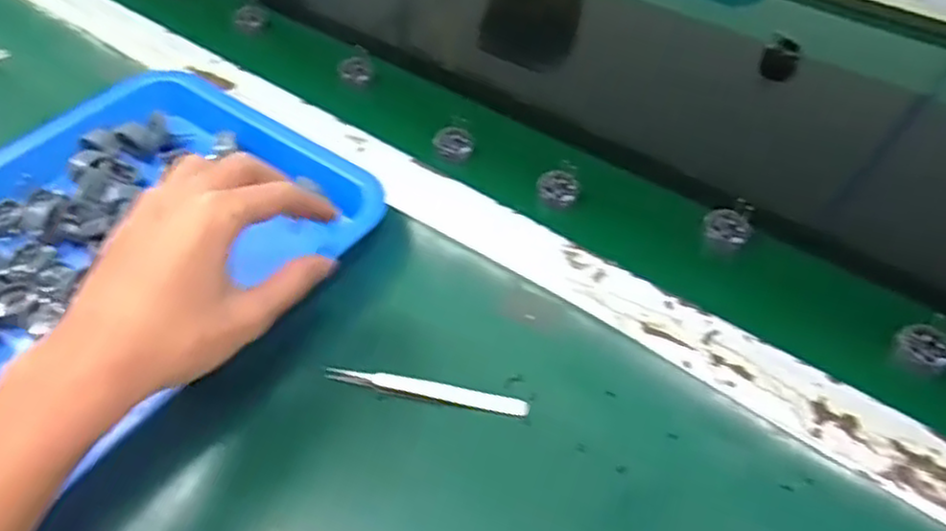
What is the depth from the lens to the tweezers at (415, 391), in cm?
39.3
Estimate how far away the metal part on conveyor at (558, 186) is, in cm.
49.9
